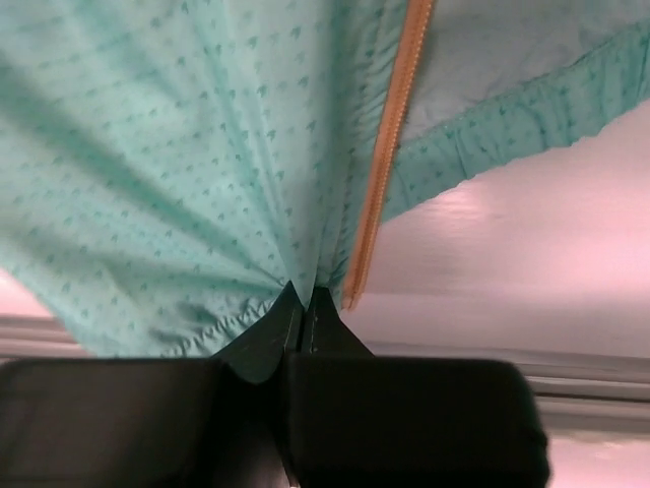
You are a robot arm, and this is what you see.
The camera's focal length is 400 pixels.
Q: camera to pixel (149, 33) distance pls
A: About 11.7 centimetres from the camera.
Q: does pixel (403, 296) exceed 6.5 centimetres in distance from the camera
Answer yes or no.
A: Yes.
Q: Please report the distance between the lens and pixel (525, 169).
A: Close to 13.1 centimetres.
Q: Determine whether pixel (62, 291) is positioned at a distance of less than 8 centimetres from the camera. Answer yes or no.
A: No.
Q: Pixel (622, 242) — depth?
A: Close to 14.2 centimetres.
